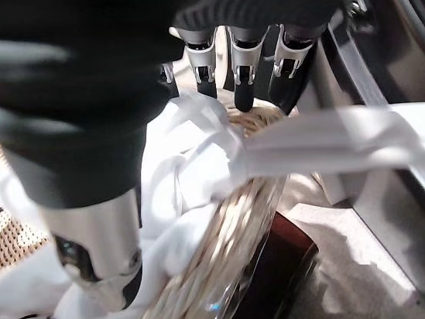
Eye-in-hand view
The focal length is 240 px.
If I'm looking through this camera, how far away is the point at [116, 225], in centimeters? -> ~7.0 centimeters
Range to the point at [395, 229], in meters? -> ~0.177 meters
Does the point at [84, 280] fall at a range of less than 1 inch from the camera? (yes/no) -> no
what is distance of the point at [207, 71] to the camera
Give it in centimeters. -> ~14.8 centimeters
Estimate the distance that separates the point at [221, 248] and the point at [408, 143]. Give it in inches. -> ~4.1 inches
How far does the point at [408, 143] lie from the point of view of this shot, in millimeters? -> ~120 millimeters
